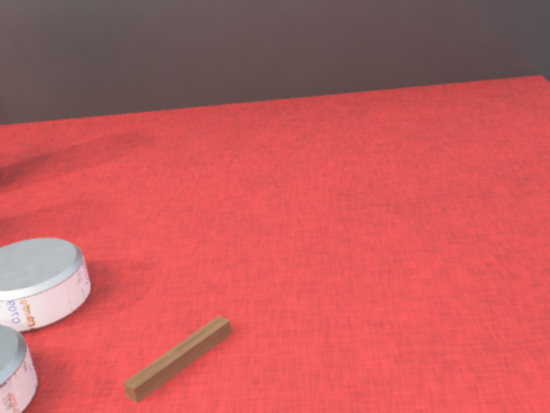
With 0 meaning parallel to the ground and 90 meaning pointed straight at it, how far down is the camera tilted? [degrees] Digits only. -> 26
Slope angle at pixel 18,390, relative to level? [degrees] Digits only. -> 90
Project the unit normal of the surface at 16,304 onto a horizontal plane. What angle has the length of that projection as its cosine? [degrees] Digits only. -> 1
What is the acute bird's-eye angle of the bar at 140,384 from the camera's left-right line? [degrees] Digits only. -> 50
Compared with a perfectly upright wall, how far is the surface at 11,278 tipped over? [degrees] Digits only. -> 90
